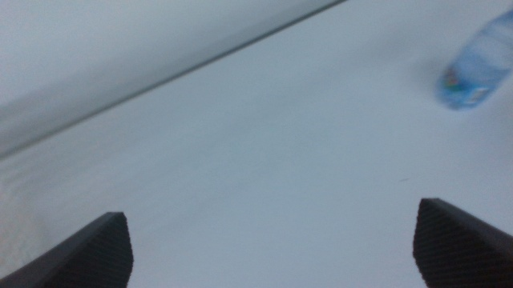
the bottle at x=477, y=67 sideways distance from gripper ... Right: 10.3 in
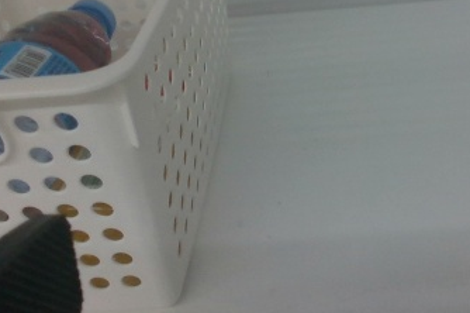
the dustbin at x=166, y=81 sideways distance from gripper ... Left: 2.5 in
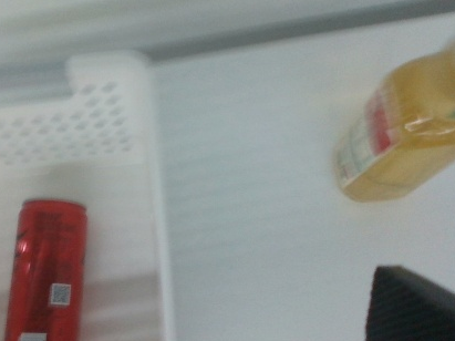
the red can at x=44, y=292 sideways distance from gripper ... Left: 3.1 in
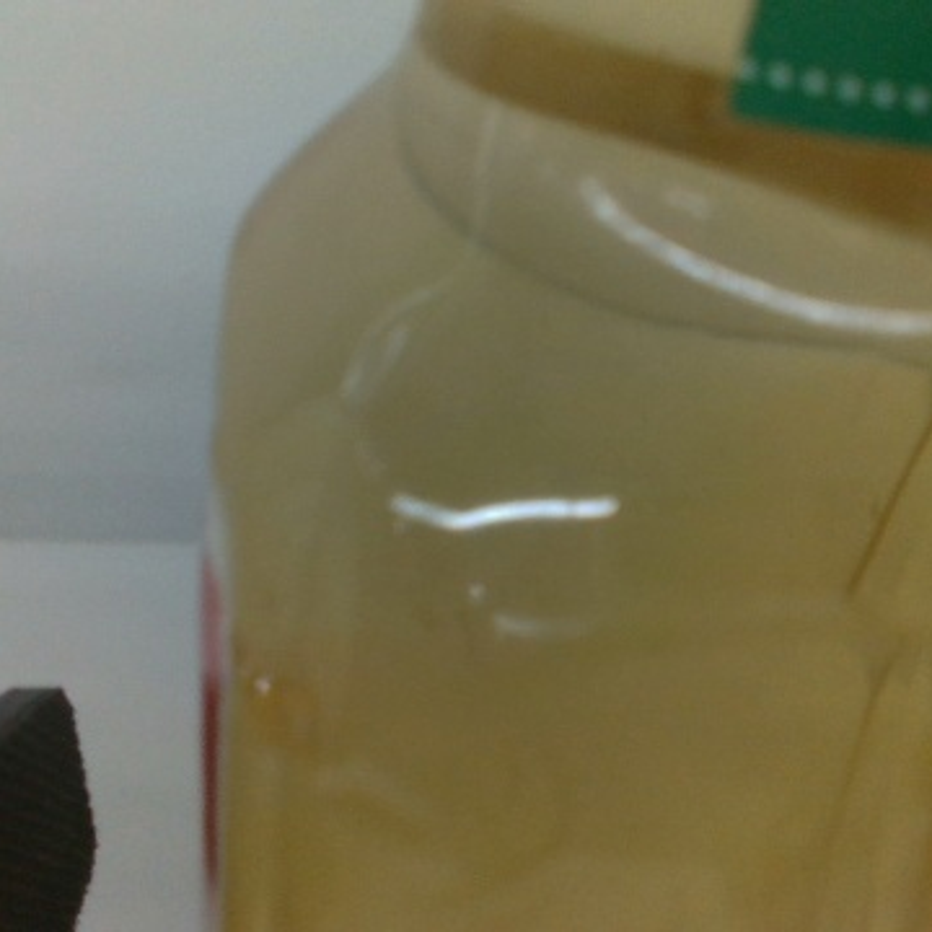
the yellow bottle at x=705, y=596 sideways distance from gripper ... Right: 1.7 in
